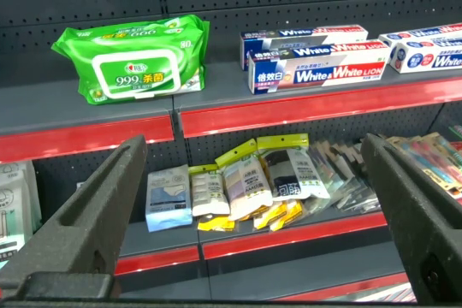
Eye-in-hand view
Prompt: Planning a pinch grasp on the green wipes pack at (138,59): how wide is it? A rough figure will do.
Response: 0.11 m.

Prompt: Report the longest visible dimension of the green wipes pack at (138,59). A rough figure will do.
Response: 0.18 m.

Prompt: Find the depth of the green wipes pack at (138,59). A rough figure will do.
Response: 0.38 m.

